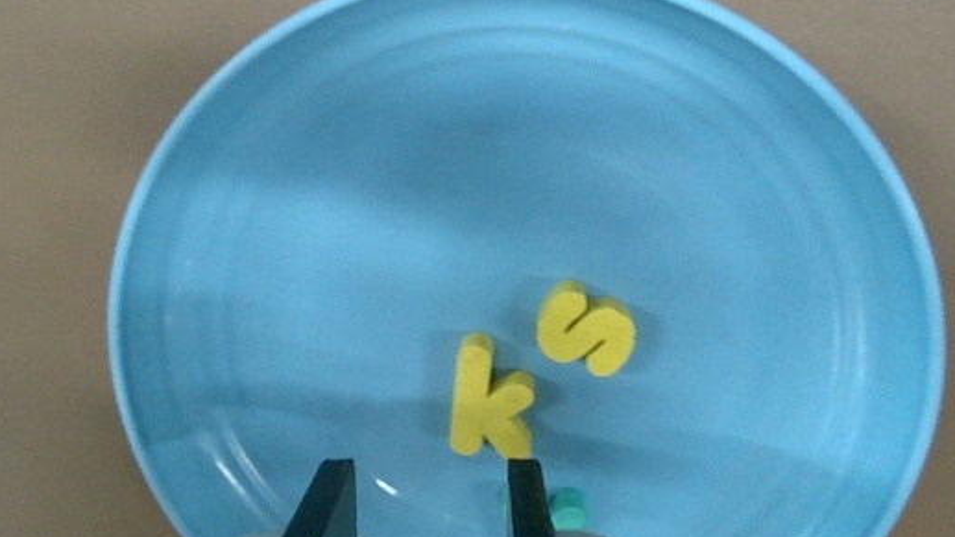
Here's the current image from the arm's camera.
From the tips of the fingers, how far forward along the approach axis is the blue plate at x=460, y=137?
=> 1.6 centimeters
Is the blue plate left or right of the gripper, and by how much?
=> 0.7 centimeters right
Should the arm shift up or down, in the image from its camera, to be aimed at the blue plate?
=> up
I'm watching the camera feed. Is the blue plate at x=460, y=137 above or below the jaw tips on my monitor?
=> above
